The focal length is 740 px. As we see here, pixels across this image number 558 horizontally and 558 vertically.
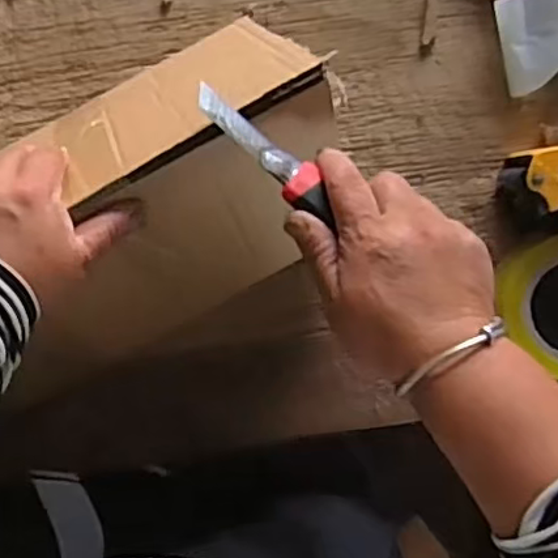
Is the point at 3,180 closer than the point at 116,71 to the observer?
Yes

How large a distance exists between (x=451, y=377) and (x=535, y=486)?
0.062 meters

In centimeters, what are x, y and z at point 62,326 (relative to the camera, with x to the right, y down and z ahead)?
(-17.9, 3.9, 60.0)

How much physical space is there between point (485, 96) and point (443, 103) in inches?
1.31

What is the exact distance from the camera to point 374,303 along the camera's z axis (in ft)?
1.279

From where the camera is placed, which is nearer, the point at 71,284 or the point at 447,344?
the point at 447,344

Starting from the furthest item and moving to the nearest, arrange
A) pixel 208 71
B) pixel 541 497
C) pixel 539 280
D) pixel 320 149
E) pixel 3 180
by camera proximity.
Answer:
1. pixel 539 280
2. pixel 208 71
3. pixel 320 149
4. pixel 3 180
5. pixel 541 497

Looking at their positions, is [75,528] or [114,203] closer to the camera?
[75,528]

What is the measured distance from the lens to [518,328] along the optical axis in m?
0.587

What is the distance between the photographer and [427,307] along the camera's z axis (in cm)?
38.6

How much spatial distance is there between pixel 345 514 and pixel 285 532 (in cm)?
5.4

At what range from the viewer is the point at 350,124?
59.8cm

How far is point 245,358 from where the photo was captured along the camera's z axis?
633mm

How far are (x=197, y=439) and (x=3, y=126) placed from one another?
312 millimetres

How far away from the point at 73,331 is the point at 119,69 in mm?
219

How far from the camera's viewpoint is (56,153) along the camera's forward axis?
0.435m

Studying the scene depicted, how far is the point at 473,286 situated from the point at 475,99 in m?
0.258

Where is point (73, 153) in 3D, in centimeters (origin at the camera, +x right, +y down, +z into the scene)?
(-14.1, -8.6, 49.3)

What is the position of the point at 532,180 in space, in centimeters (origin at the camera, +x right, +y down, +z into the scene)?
(18.5, -7.3, 55.8)

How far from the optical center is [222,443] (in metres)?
0.647

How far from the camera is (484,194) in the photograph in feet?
2.023

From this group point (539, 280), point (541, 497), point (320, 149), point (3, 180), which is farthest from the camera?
point (539, 280)

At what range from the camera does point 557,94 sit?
608mm
